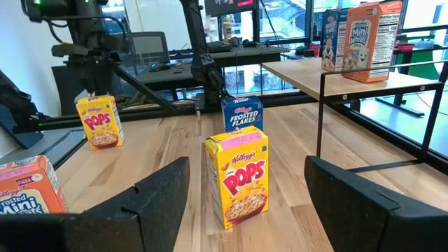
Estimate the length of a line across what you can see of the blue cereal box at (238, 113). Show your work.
Real span ≈ 7.6 cm
Edge pixels: (222, 114), (262, 112)
Span in pixels = √((262 − 222)² + (114 − 112)²) = 40 px
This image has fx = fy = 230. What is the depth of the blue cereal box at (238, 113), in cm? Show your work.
Distance = focal length × real span ÷ span in pixels = 230 × 7.6 ÷ 40 = 43.7 cm
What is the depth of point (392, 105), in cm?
308.3
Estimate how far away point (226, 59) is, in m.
1.117
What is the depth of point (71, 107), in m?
3.124
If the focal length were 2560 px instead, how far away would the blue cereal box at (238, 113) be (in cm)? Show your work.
Distance = focal length × real span ÷ span in pixels = 2560 × 7.6 ÷ 40 = 486.4 cm
